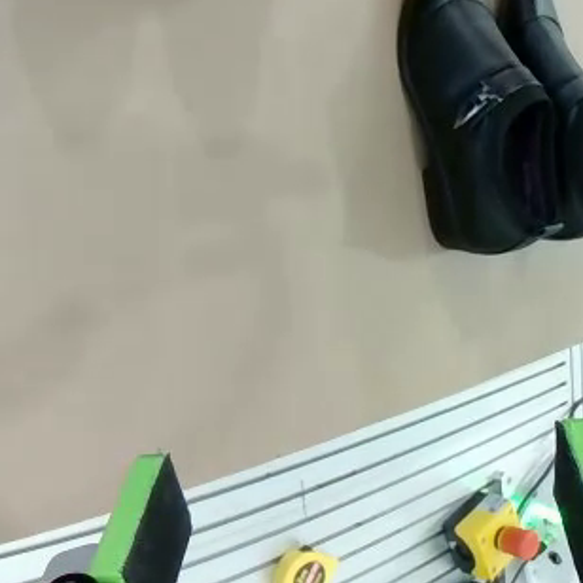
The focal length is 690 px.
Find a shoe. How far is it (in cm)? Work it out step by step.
Position in the image: (483, 112)
Opposite edges: (410, 108), (537, 82)
Apparent span = √((537 - 410)² + (108 - 82)²) = 130 px
Real span ≈ 10.5 cm
Distance from the camera = focal length · real span / apparent span = 690 · 10.5 / 130 = 55.7 cm
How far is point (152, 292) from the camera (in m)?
0.41
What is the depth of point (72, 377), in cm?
37.9
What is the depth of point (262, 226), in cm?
46.6
